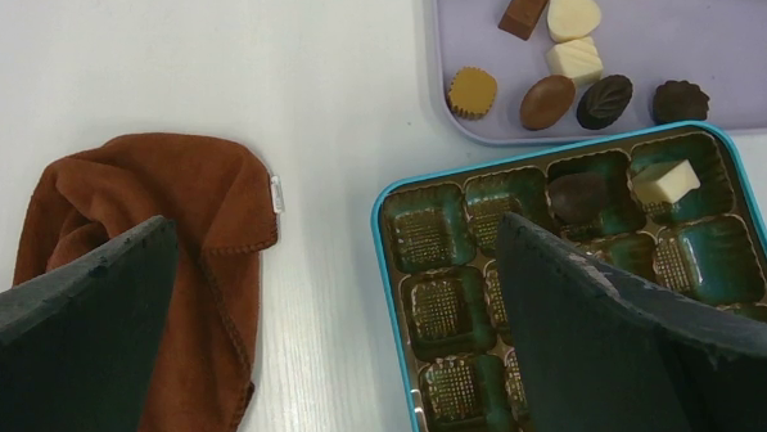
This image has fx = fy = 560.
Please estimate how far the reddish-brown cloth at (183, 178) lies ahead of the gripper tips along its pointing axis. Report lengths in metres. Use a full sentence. Only counting the approach direction, the reddish-brown cloth at (183, 178) is forward of the fingertip plane by 0.131 m.
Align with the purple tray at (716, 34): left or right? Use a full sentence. With respect to the fingers, the purple tray at (716, 34) is located on the right.
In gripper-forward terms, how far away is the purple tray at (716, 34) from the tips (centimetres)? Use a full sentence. The fingertips would draw even with the purple tray at (716, 34) after a forward move of 19.0 cm.
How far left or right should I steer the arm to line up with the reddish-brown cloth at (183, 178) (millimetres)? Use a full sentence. The off-center distance of the reddish-brown cloth at (183, 178) from the gripper centerline is 96 mm to the left.
